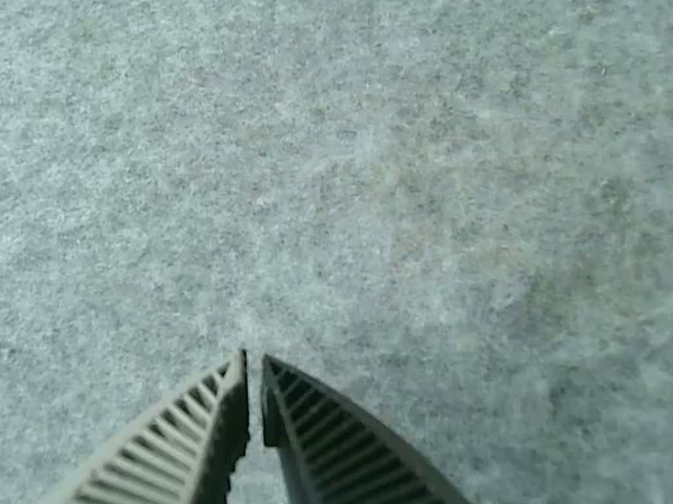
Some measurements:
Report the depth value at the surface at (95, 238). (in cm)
20
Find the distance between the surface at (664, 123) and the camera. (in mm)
202
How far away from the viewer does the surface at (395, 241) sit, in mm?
194
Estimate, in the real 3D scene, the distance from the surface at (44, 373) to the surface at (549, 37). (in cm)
21
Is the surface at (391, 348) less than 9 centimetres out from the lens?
Nope
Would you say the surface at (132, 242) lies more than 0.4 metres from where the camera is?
Nope
